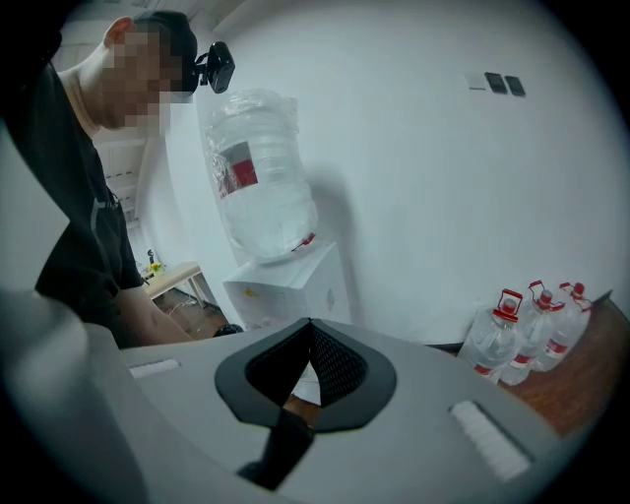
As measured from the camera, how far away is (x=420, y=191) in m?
0.462

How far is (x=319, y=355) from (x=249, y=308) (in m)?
0.380

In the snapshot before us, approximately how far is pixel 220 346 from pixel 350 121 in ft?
2.286

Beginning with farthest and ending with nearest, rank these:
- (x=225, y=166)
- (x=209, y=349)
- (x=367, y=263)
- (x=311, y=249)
(x=367, y=263), (x=311, y=249), (x=225, y=166), (x=209, y=349)

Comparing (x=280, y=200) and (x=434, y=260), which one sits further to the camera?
(x=434, y=260)

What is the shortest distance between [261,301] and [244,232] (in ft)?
0.588

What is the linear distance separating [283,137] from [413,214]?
512 millimetres

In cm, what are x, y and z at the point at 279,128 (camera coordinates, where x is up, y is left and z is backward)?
(27.9, 8.5, -28.4)

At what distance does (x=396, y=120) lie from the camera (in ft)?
1.330

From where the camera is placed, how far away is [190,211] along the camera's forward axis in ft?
2.455

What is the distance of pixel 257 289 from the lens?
347 mm

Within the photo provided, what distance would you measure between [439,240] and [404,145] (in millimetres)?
386

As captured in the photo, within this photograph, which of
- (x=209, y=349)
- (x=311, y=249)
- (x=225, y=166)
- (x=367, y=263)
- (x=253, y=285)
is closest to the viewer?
(x=209, y=349)

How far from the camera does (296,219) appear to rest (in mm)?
348

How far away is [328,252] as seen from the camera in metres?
0.440

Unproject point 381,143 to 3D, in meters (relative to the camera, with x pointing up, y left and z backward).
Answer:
(0.392, -0.244, -0.457)

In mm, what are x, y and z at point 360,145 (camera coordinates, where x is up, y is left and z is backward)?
(394, -171, -485)

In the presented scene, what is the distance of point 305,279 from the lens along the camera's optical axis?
0.315 meters

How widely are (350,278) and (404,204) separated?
0.403 metres

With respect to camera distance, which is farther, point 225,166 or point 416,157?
point 416,157

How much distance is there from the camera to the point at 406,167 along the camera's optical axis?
45.6 centimetres

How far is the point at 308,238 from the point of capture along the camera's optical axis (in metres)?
0.400

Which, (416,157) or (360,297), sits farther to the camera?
(360,297)
